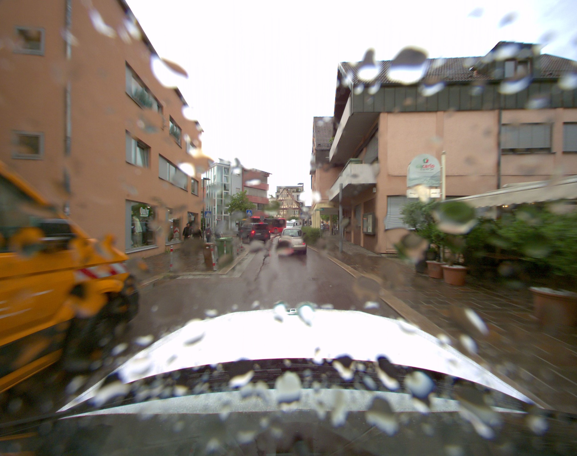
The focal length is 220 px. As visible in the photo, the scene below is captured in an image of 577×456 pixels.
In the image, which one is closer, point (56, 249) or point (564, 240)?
point (56, 249)

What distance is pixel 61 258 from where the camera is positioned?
2181 mm

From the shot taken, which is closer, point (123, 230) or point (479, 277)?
point (123, 230)

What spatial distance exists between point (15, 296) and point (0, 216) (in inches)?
24.8

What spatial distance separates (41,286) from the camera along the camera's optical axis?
189 centimetres

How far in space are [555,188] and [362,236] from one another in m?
10.9

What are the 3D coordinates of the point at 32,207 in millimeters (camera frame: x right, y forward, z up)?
(-2323, 1927, 169)

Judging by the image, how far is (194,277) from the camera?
679 cm

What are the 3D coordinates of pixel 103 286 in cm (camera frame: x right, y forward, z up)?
(-212, 242, -66)

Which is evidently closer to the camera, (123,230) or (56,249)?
(56,249)

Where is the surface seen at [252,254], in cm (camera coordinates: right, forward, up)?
(-232, 1253, -157)

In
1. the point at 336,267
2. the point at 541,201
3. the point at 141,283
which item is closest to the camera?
the point at 141,283

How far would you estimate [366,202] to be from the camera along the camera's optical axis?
1327 cm

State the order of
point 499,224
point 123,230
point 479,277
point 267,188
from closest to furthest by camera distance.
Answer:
point 123,230, point 499,224, point 479,277, point 267,188

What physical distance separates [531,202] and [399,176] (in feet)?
24.3

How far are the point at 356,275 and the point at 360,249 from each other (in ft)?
23.8

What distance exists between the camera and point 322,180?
2031 cm

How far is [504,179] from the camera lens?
34.8 feet

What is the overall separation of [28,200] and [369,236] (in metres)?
12.9

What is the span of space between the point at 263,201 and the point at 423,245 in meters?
40.9

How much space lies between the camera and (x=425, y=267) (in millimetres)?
7090

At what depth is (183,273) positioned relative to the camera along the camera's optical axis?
731 cm

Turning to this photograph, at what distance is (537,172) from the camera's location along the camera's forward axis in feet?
34.6
